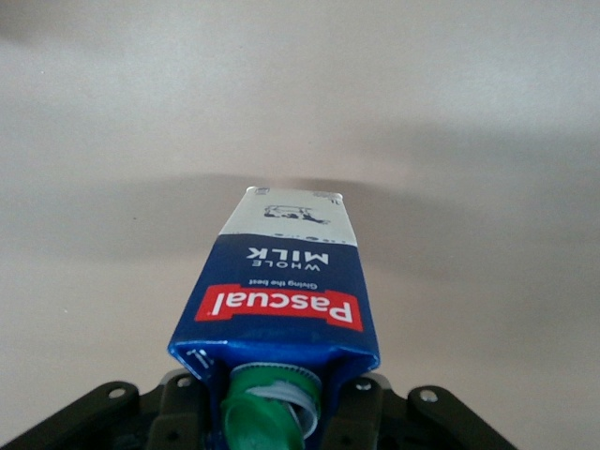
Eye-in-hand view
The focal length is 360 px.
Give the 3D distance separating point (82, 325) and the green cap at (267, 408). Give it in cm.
I'd say 42.5 centimetres.
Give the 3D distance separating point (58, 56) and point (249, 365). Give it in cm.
I'd say 37.1 centimetres.
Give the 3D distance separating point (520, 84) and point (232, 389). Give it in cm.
I'd say 38.1 centimetres.
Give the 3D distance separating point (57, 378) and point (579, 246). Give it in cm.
I'd say 65.9 centimetres.
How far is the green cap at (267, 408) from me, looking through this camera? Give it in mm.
About 112 millimetres from the camera.
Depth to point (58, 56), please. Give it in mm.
Its depth is about 341 millimetres.
